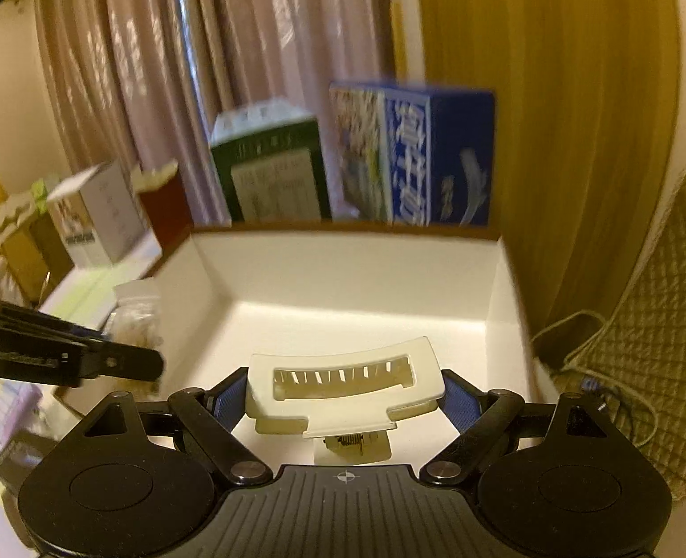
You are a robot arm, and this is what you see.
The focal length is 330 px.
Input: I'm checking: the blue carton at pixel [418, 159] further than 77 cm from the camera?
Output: nope
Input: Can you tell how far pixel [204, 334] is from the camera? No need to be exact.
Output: Roughly 38 cm from the viewpoint.
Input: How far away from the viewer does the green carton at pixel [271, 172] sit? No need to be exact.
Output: The depth is 37 cm.
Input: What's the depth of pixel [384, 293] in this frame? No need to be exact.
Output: The camera is 35 cm from pixel [384, 293].
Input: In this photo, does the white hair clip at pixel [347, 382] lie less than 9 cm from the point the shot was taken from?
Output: nope
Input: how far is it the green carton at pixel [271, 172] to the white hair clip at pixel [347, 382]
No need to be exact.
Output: Just about 31 cm.
